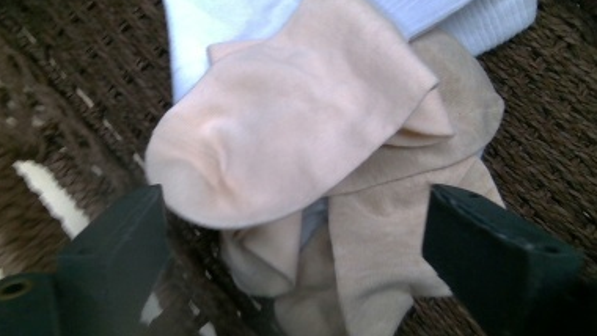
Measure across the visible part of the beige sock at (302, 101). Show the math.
True size ≈ 11.5 cm
Edge pixels: (170, 208), (393, 29)
Apparent size = √((393 - 170)² + (208 - 29)²) = 286 px
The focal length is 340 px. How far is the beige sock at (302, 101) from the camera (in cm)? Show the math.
Depth = focal length × true size / apparent size = 340 × 11.5 / 286 = 13.7 cm
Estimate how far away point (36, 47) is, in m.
0.202
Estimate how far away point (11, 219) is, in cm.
9.4
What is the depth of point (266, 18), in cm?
18.2
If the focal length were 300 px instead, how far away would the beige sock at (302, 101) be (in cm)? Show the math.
Depth = focal length × true size / apparent size = 300 × 11.5 / 286 = 12.1 cm
